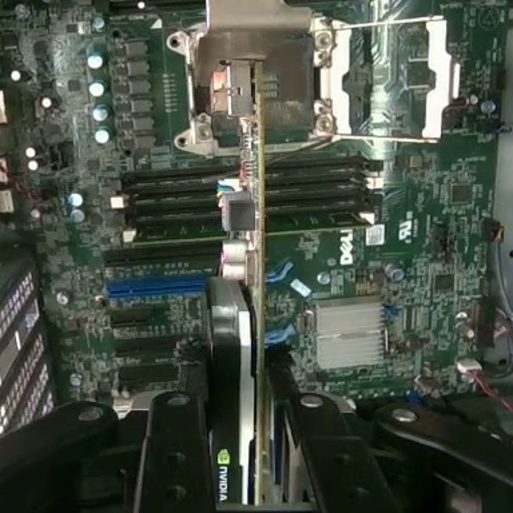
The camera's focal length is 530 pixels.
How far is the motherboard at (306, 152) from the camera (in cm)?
31.6
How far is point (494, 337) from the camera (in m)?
0.348
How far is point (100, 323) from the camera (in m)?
0.336
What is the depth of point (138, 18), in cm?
28.9
